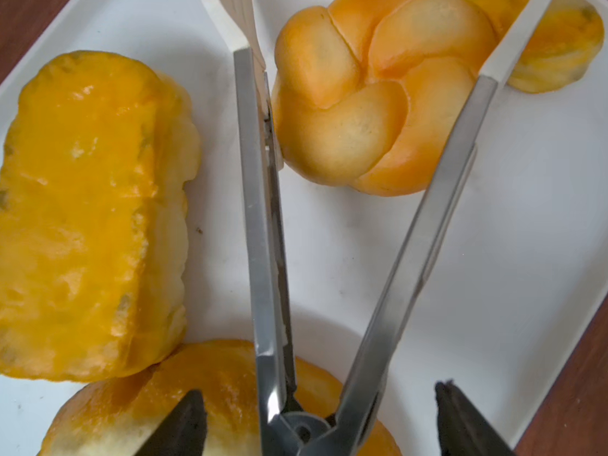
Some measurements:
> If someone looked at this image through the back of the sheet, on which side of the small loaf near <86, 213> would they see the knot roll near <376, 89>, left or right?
left
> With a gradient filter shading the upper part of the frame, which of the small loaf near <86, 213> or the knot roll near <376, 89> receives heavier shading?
the knot roll
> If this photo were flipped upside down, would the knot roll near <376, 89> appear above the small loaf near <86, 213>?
no
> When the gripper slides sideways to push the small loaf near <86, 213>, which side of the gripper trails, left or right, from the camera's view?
right
